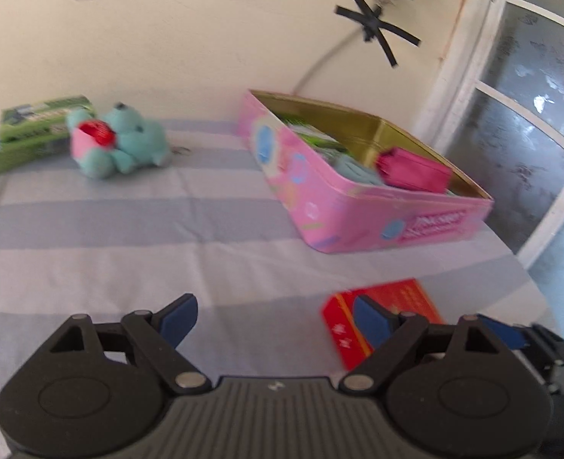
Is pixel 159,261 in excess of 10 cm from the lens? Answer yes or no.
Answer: Yes.
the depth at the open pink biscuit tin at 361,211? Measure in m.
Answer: 0.226 m.
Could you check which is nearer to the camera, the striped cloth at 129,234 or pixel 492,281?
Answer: The striped cloth at 129,234.
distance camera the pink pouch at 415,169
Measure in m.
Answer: 0.343 m.
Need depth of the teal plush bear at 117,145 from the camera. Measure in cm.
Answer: 23.3 cm.
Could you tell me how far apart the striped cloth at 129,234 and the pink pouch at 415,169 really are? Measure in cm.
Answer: 33.9 cm.
